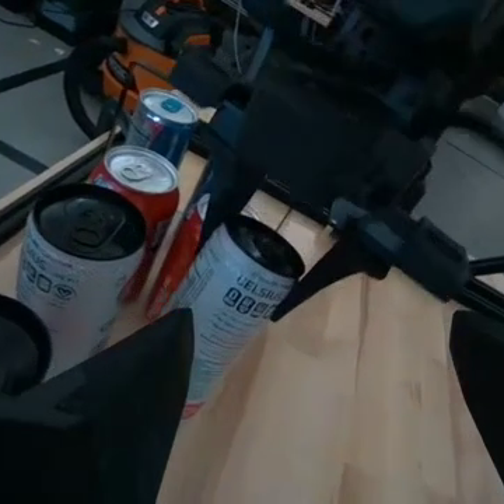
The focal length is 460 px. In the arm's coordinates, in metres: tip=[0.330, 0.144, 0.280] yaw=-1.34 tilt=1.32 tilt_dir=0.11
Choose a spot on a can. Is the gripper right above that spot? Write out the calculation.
Can: pixel (86, 230)
Spot straight below the gripper: below the picture
Error right in the picture ≈ -0.084 m
Error up in the picture ≈ 0.110 m
Picture right, in the arm's axes = (cos(yaw), sin(yaw)) = (cos(-1.34), sin(-1.34)) = (0.229, -0.973)
Picture up, in the arm's axes = (-sin(yaw), cos(yaw)) = (0.973, 0.229)
Move = error right · picture right + error up · picture up = -0.084 · (0.229, -0.973) + 0.110 · (0.973, 0.229) = (0.088, 0.107) m
Target = tip + move = (0.330, 0.144) + (0.088, 0.107) = (0.418, 0.251) m
Length of the move = √(0.088² + 0.107²) = 0.139 m
Lined up (within 0.02 m)? 0.139 ≥ 0.02, so no
